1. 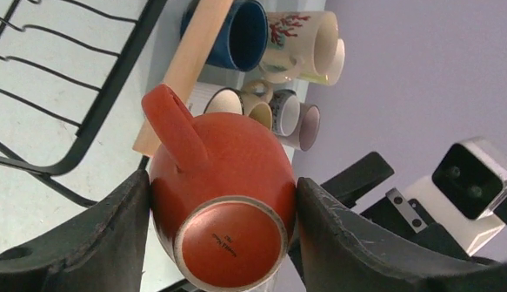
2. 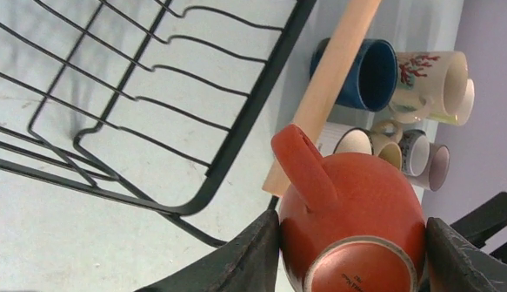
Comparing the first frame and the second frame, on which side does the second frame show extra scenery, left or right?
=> left
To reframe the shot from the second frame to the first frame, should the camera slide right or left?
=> right
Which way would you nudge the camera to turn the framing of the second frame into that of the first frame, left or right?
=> right
